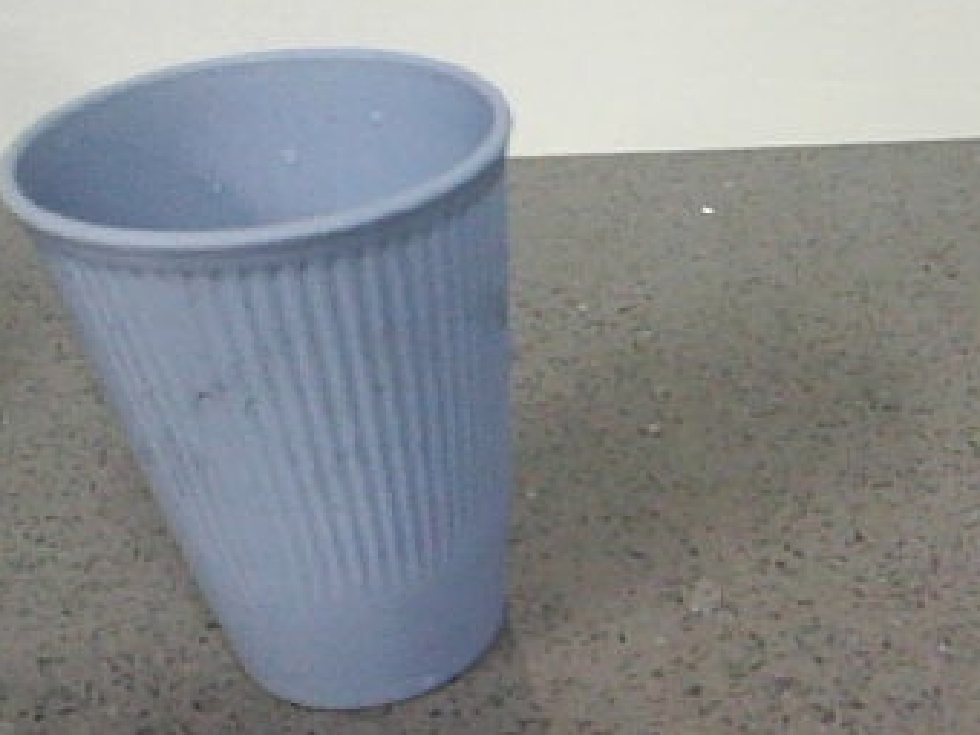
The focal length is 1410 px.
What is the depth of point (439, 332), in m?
0.230
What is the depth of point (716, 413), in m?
0.363
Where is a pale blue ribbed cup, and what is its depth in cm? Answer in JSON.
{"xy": [298, 367], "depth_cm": 21.9}
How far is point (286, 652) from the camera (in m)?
0.267
